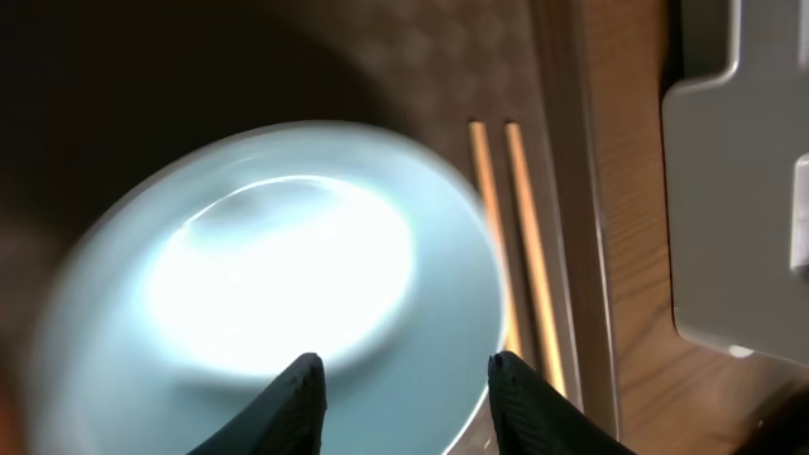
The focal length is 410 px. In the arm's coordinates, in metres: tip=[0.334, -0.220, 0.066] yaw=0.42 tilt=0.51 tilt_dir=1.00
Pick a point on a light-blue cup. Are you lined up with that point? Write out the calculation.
Light-blue cup: pixel (298, 244)
Where the gripper would land: (329, 288)
Offset right in the image: about -0.011 m
Offset up in the image: about 0.018 m
Image right, in the arm's axes = (cos(yaw), sin(yaw)) = (cos(0.42), sin(0.42)) = (0.913, 0.408)
Image up, in the arm's axes = (-sin(yaw), cos(yaw)) = (-0.408, 0.913)
Move = offset right * image right + offset up * image up = -0.011 * (0.913, 0.408) + 0.018 * (-0.408, 0.913) = (-0.017, 0.012) m
Target = tip + move = (0.334, -0.220) + (-0.017, 0.012) = (0.317, -0.208) m
Length of the move = sqrt((-0.017)^2 + 0.012^2) = 0.021 m
Lined up (within 0.02 m)? 0.021 >= 0.02, so no
